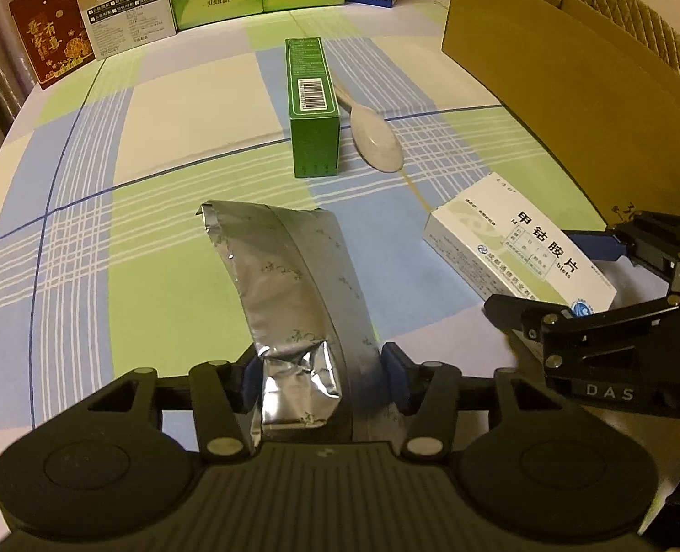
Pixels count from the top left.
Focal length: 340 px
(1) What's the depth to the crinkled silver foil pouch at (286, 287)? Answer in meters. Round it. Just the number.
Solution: 0.12
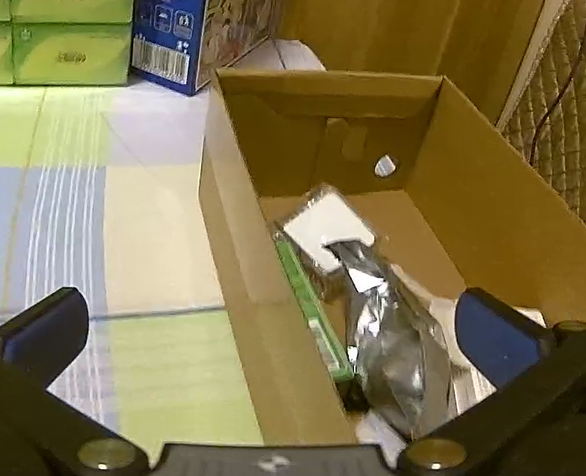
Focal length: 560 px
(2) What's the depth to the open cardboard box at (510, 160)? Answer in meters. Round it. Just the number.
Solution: 0.40
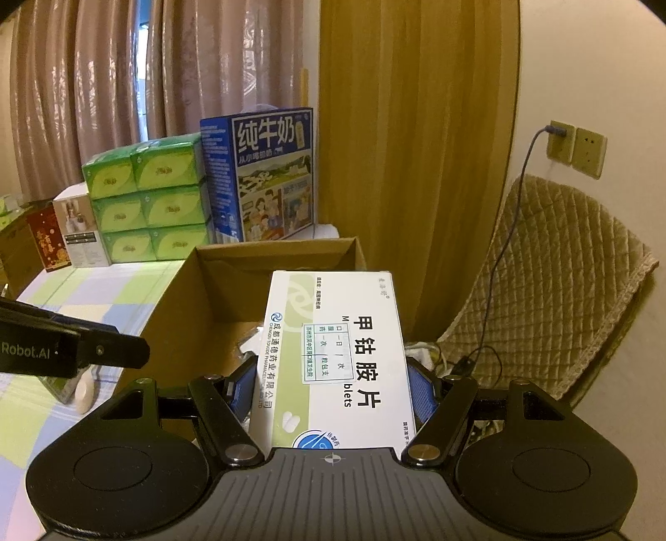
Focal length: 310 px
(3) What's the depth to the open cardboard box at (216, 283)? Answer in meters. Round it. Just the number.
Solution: 0.40
